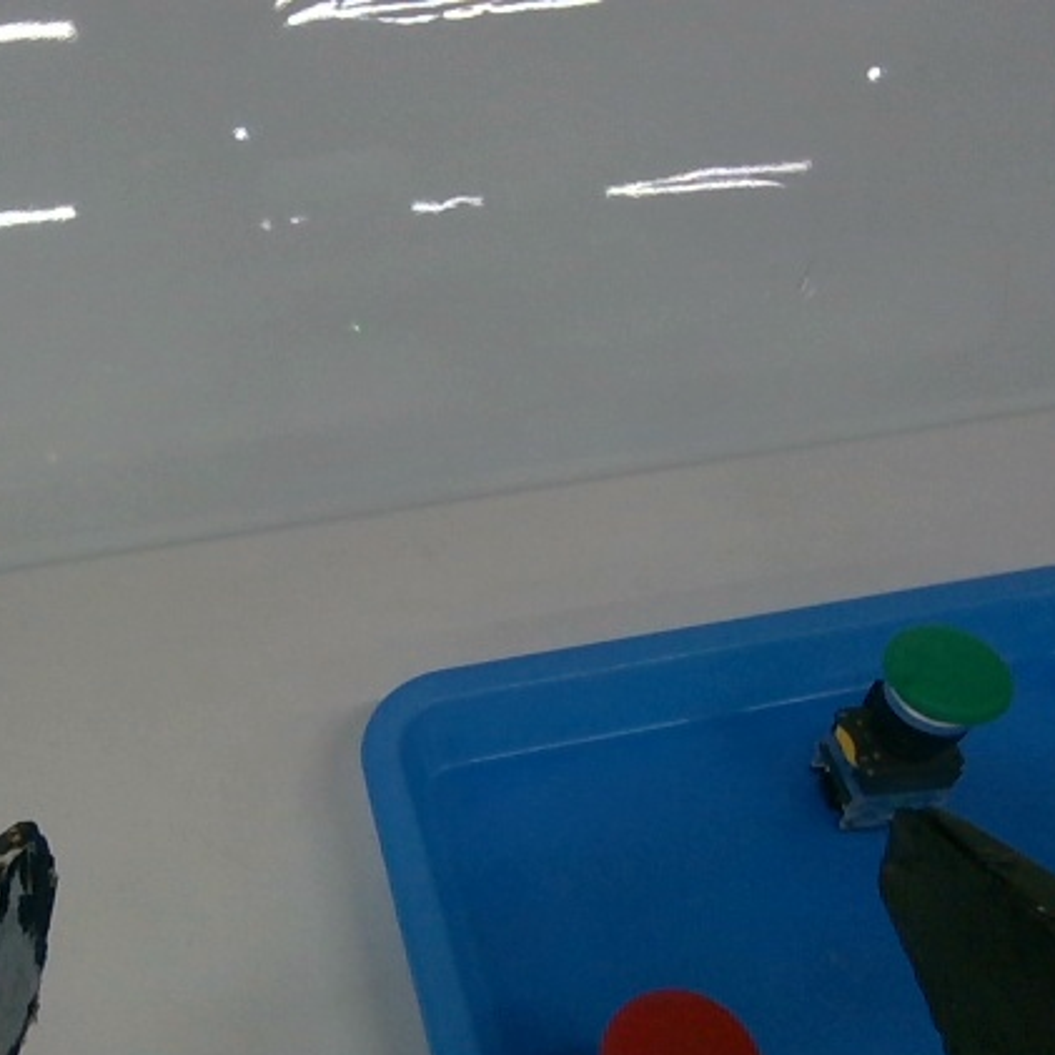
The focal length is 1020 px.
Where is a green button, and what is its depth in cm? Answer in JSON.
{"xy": [945, 675], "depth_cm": 31.5}
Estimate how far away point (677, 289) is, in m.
0.483
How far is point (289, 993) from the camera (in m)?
0.324
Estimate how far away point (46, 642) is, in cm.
43.0
